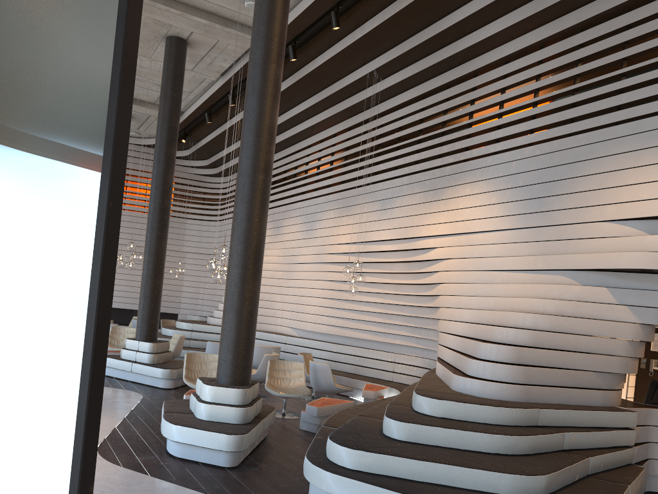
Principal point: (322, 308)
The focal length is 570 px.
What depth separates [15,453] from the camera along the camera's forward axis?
1373mm

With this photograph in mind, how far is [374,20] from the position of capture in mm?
8300

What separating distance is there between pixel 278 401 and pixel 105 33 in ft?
27.2

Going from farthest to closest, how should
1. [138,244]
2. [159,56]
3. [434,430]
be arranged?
[138,244], [159,56], [434,430]

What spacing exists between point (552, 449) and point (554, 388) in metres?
0.79

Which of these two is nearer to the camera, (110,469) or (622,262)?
(110,469)

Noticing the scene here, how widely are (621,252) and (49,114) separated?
5.86 meters

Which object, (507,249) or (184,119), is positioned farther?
(184,119)

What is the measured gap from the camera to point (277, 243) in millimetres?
13705

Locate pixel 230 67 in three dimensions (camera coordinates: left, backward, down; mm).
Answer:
(1916, -11789, -5013)

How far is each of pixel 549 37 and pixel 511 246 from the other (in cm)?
260

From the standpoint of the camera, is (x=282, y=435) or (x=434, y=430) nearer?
(x=434, y=430)

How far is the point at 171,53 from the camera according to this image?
385 inches

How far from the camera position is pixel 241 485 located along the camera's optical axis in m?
4.98

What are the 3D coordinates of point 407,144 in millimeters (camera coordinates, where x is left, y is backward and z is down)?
(-1446, -9605, -2777)

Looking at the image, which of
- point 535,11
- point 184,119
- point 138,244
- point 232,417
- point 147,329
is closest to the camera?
point 232,417

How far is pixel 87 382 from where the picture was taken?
50.9 inches

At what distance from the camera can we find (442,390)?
580 cm

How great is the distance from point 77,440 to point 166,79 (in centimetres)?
974

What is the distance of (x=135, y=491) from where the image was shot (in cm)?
456

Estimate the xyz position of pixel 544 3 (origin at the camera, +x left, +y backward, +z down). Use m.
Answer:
(-2.62, -6.69, -3.60)

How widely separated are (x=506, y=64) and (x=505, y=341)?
409 cm

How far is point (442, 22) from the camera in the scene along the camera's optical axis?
7.82m
